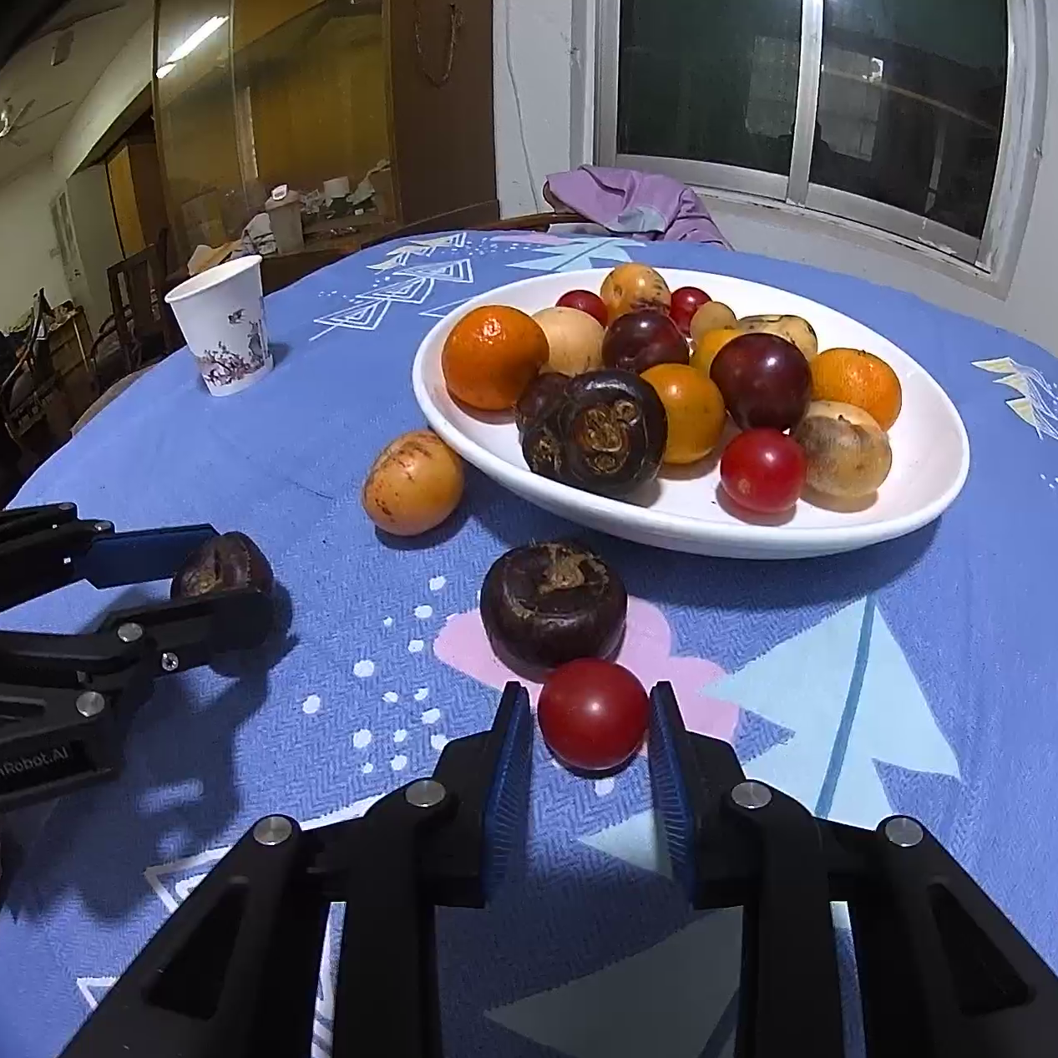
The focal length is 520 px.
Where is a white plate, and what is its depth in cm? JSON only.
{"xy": [659, 523], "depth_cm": 13.4}
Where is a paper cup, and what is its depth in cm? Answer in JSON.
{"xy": [218, 305], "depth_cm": 22.5}
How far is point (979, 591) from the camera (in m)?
0.166
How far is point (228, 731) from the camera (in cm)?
12.7
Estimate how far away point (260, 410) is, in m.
0.253
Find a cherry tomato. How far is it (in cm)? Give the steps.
Position in the image: (594, 705)
Opposite edges: (592, 658), (592, 770)
Size in pixels = 770 - 658 = 112 px
Real size: about 2.7 cm
Distance from the camera = focal length * real size / size in pixels = 520 * 2.7 / 112 = 12.5 cm
